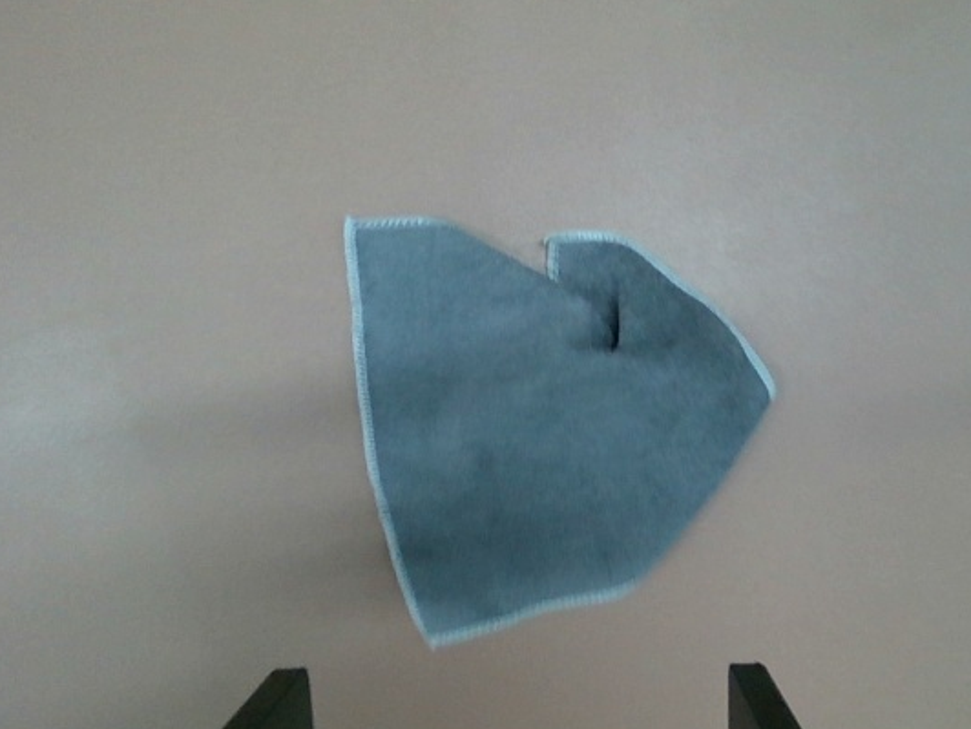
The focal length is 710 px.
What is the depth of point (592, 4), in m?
0.37
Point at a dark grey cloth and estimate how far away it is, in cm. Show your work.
Location: (557, 417)
Opposite edges: (366, 435), (770, 389)
Apparent span = √((770 − 366)² + (435 − 389)²) = 407 px
True span ≈ 22.6 cm
Distance = focal length × true span / apparent span = 710 × 22.6 / 407 = 39.4 cm
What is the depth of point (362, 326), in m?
0.39
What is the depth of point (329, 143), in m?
0.37
